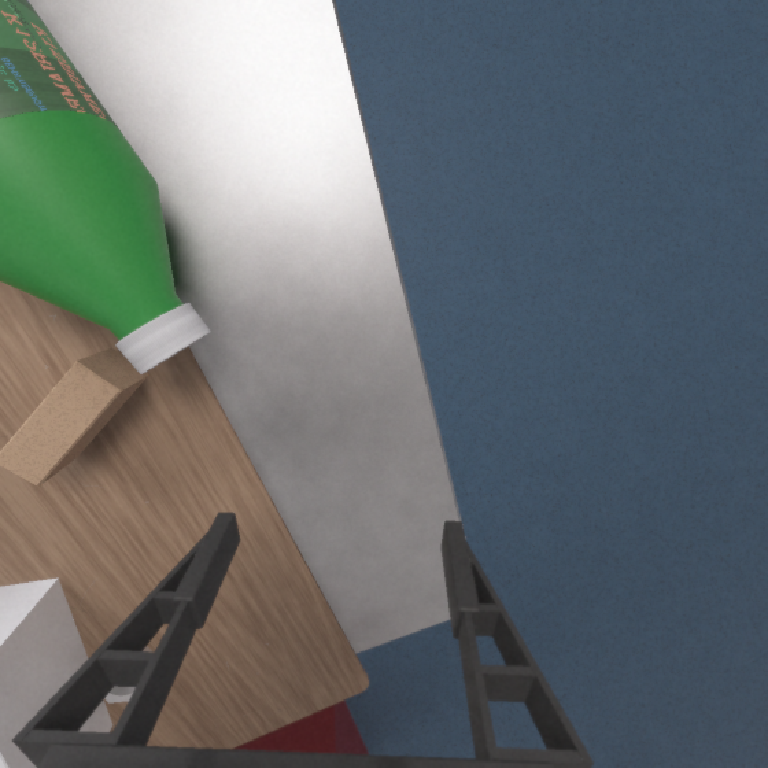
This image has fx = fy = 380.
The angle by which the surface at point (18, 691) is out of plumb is 0°.
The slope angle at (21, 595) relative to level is 90°.
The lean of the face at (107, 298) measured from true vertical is 62°.
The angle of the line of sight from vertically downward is 19°.
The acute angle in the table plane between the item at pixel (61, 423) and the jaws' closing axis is 48°.
